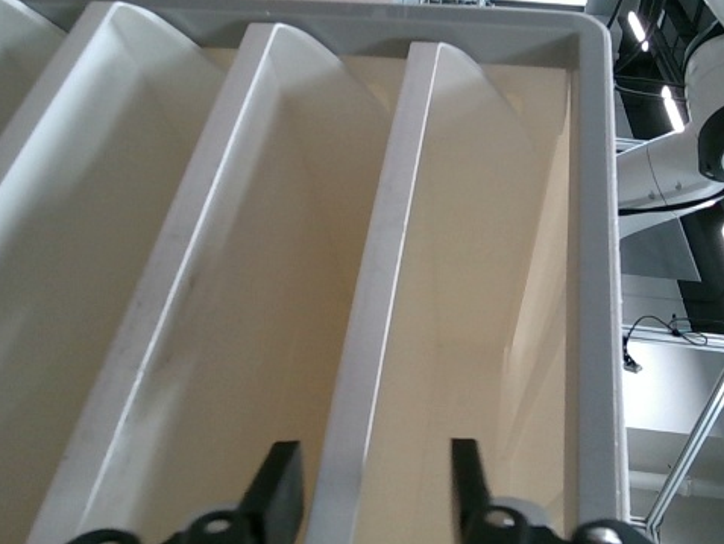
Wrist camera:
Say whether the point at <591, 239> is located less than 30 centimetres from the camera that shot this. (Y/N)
Y
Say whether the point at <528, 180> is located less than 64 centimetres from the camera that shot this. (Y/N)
Y
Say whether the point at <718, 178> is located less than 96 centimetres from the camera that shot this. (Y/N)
Y
